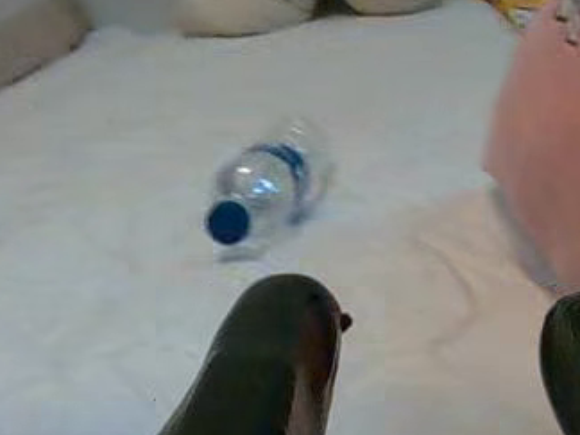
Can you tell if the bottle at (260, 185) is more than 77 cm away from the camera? No.
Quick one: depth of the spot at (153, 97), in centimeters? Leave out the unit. 98.2
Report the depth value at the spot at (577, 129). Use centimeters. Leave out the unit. 35.9
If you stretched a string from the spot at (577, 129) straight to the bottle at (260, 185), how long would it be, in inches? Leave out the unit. 9.6
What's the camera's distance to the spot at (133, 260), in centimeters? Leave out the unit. 55.4
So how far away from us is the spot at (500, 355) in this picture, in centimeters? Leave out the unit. 39.2
